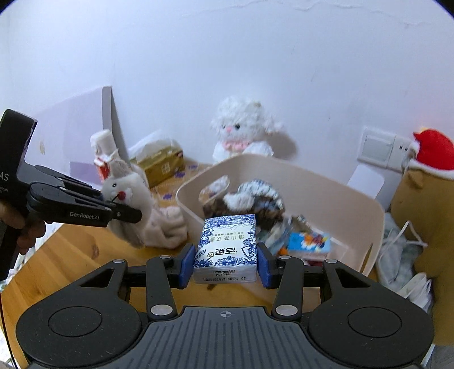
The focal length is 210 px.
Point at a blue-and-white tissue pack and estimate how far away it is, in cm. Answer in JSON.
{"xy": [227, 247], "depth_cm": 13.4}
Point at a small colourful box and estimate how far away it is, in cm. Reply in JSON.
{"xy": [309, 244], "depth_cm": 28.7}
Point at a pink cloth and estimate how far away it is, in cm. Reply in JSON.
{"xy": [167, 227], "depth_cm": 38.7}
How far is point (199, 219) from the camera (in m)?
0.27
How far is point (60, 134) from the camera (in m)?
0.78
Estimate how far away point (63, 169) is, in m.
0.88
